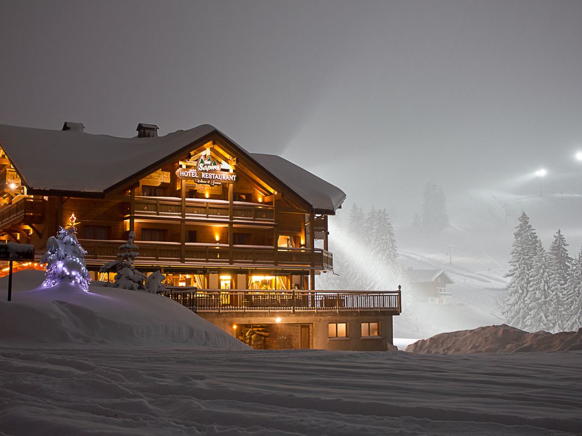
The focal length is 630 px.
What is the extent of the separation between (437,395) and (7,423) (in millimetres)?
4767

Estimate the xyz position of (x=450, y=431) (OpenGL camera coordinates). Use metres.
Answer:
(1.48, -1.98, -5.83)

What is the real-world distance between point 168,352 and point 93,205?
1058 inches

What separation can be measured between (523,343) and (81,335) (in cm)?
1942

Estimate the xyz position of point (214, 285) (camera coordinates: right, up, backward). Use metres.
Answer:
(-4.88, -4.30, -39.91)

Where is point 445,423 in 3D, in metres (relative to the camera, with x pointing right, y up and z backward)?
(1.50, -1.99, -6.09)

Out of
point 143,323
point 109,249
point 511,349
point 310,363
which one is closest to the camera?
point 310,363

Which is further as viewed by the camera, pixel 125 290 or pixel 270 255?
pixel 270 255

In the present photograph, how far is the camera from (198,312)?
97.1ft

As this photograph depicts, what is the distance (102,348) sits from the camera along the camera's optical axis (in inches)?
530

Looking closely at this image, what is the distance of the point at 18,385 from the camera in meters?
8.11

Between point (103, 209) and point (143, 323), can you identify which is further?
point (103, 209)

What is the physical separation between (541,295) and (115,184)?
56395mm

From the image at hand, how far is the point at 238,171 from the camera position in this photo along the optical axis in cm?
4115

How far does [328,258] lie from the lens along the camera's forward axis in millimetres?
42501

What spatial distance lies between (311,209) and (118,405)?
34739 millimetres

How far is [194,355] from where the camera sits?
39.3 ft

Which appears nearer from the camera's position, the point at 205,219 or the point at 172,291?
the point at 172,291

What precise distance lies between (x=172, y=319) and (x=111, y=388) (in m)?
12.5

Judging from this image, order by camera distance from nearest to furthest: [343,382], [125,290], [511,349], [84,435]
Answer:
[84,435]
[343,382]
[125,290]
[511,349]

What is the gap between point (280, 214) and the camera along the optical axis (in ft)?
141

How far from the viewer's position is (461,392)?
7654mm

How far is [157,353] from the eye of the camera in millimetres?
12290
